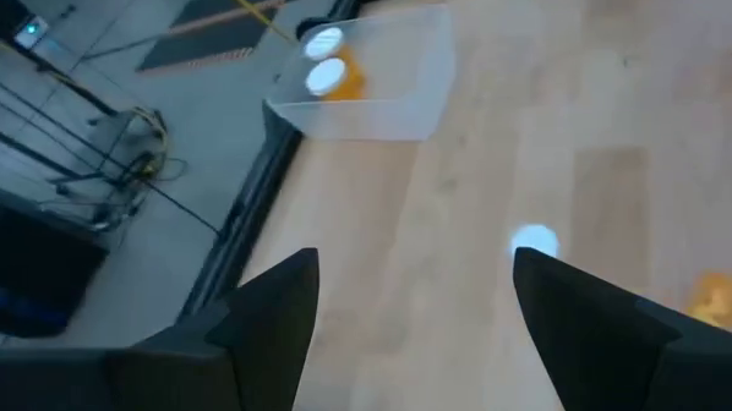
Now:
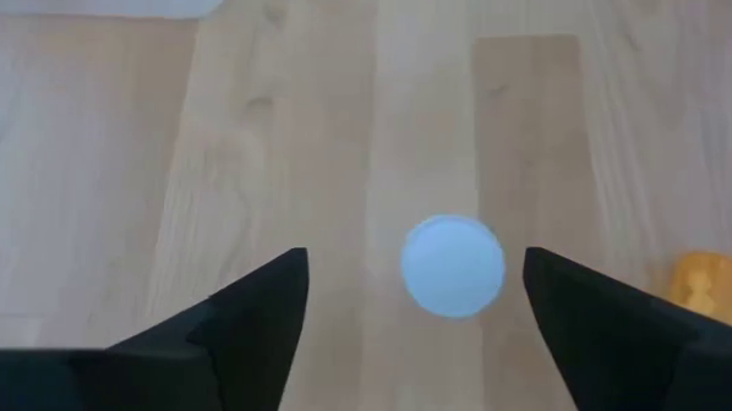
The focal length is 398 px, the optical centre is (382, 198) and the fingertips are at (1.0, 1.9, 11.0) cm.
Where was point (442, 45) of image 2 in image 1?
[556, 155]
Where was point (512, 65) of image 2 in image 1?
[599, 166]
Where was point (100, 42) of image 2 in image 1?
[371, 155]
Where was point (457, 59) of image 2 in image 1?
[565, 163]
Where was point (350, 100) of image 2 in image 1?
[498, 185]
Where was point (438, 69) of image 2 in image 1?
[552, 168]
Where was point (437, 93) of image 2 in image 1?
[550, 182]
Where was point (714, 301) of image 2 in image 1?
[725, 306]
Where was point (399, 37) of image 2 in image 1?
[531, 149]
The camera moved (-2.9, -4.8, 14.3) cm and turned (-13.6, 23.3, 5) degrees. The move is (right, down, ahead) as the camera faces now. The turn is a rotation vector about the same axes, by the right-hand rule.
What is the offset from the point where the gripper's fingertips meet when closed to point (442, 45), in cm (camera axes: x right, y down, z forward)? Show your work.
Same point in image 1: (556, 155)
Lens distortion: small
With the camera's turn undone = (556, 155) rotated by (13.6, -23.3, -5) degrees = (380, 54)
Parallax in x = 380 - 442 = -62 px
Pixels from centre = 380 - 382 = -2 px
Depth = (focal length * move right - pixels from centre * move ahead) / parallax = (398 * (-2.9) - (-2) * 14.3) / (-62) = (-1154.2 - (-28.6)) / (-62) = -1125.6 / (-62) = 18.2 cm
Right of the camera = (x - centre x) * depth / focal length = (442 - 382) * 18.2 / 398 = 2.7 cm
Down from the camera = (y - centre y) * depth / focal length = (45 - 198) * 18.2 / 398 = -7.0 cm
Offset = (right, down, depth) - fingertips = (2.7, -7.0, 18.2) - (1.0, 1.9, 11.0) = (1.7, -8.9, 7.2) cm
Would the fingertips close on that exact spot? no
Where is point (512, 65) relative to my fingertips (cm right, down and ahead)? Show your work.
Same point in image 1: (599, 166)
Lens distortion: small
With the camera's turn undone = (599, 166) rotated by (13.6, -23.3, -5) degrees = (417, 65)
Parallax in x = 417 - 512 = -95 px
Pixels from centre = 417 - 382 = 35 px
Depth = (focal length * move right - pixels from centre * move ahead) / parallax = (398 * (-2.9) - 35 * 14.3) / (-95) = (-1154.2 - 500.5) / (-95) = -1654.7 / (-95) = 17.4 cm
Right of the camera = (x - centre x) * depth / focal length = (512 - 382) * 17.4 / 398 = 5.7 cm
Down from the camera = (y - centre y) * depth / focal length = (65 - 198) * 17.4 / 398 = -5.8 cm
Offset = (right, down, depth) - fingertips = (5.7, -5.8, 17.4) - (1.0, 1.9, 11.0) = (4.7, -7.7, 6.4) cm
Would the fingertips close on that exact spot? no
